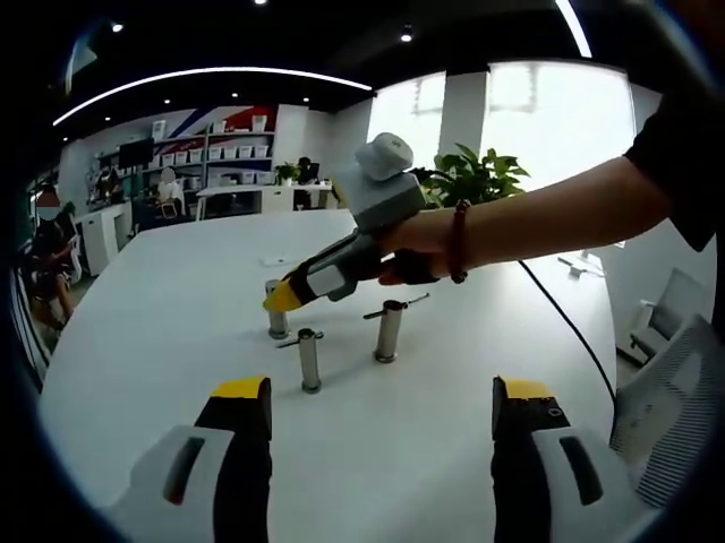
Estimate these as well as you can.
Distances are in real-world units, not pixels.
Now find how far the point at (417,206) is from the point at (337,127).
591.5 centimetres.
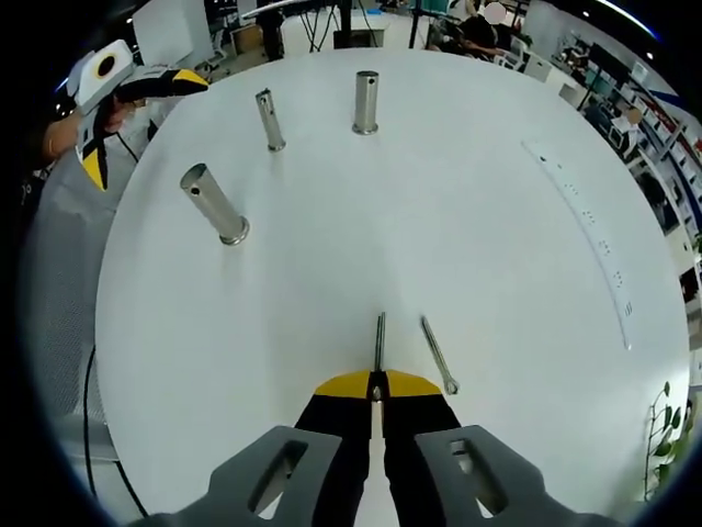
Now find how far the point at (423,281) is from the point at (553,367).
12.6 centimetres.
